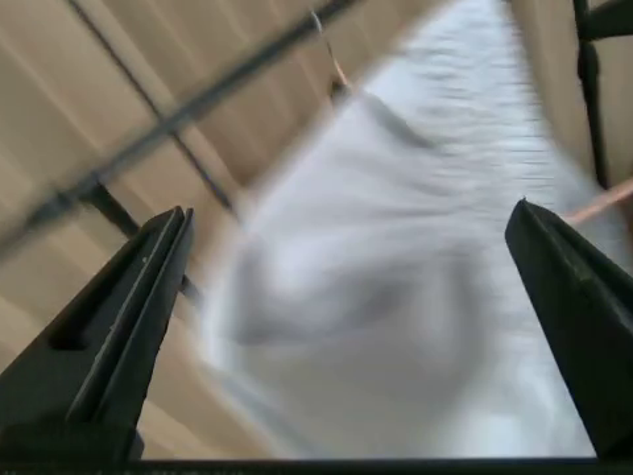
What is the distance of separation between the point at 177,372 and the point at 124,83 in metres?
0.609

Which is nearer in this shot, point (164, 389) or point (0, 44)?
point (0, 44)

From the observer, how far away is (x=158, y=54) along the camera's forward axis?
676mm

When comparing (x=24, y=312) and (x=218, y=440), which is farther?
(x=218, y=440)

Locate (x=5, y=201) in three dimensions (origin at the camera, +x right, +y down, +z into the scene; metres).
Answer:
(-0.475, -0.056, 0.654)

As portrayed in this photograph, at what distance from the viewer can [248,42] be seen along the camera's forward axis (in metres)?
0.721

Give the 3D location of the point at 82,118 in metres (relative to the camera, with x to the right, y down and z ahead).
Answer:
(-0.365, -0.187, 0.668)

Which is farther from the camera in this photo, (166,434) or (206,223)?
(166,434)

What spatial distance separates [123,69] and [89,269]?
363 millimetres

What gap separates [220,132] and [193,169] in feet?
0.281

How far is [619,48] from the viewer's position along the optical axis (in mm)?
1027

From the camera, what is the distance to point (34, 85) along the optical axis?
0.628 meters

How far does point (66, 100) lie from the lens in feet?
2.134

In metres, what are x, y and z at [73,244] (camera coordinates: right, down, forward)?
(-0.422, 0.012, 0.744)

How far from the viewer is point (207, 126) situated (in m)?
0.753

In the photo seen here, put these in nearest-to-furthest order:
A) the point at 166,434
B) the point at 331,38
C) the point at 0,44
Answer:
the point at 0,44
the point at 331,38
the point at 166,434

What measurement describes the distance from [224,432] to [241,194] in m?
0.643

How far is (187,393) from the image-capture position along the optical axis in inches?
38.57

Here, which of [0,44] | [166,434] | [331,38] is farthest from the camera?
[166,434]

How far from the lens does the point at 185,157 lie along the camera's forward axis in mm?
725

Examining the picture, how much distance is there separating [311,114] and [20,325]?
2.080ft

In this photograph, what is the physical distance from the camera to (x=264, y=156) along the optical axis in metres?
0.833

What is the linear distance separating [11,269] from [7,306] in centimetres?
6.1
